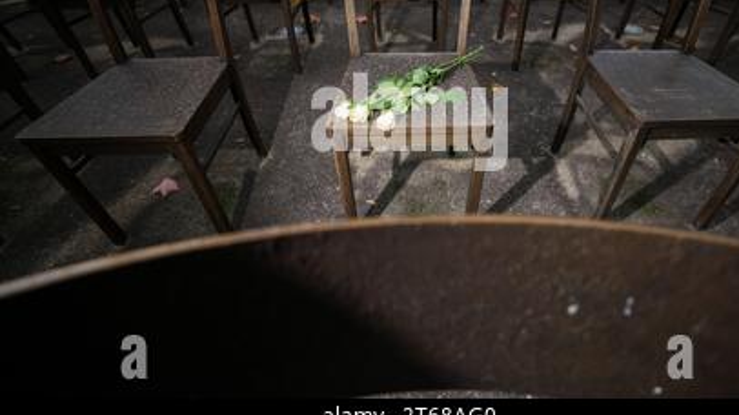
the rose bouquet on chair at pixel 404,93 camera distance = 42.3 inches
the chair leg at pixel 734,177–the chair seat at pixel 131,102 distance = 59.6 inches
